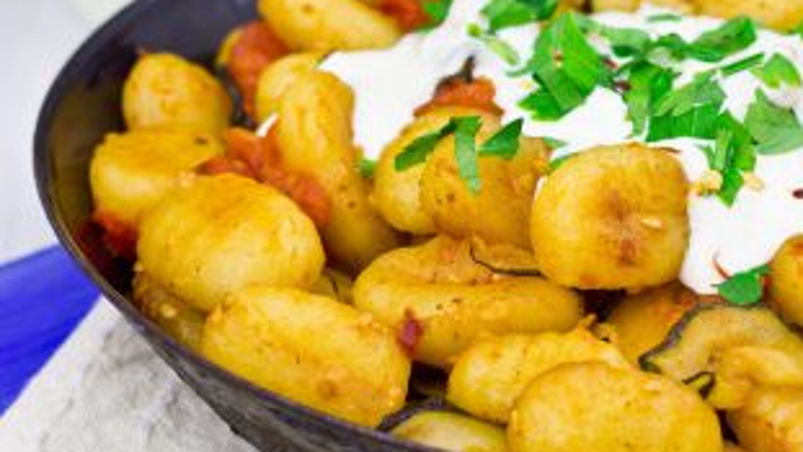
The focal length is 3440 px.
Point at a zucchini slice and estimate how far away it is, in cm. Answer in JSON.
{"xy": [734, 352], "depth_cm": 50.5}
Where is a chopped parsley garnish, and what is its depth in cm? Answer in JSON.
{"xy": [463, 145], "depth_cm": 52.7}
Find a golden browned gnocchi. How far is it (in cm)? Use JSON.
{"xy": [458, 300], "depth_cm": 51.7}
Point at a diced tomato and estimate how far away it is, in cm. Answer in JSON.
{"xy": [269, 171], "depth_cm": 55.4}
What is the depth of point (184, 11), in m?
0.613
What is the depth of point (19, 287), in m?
0.617
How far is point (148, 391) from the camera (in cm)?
57.2
